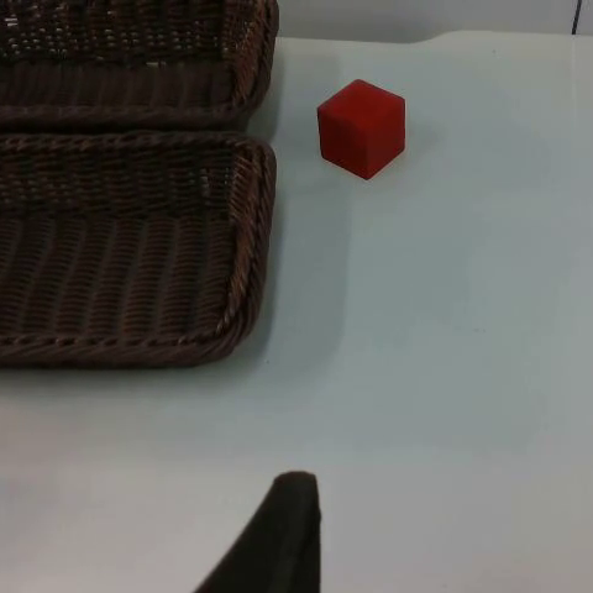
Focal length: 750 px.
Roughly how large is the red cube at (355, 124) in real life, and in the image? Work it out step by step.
Actual size ≈ 8.0 cm
Edges: (318, 106), (405, 149)
Size in the image = √((405 - 318)² + (149 - 106)²) = 97 px
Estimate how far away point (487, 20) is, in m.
0.72
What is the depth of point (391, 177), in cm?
59.5
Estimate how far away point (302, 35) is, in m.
0.76
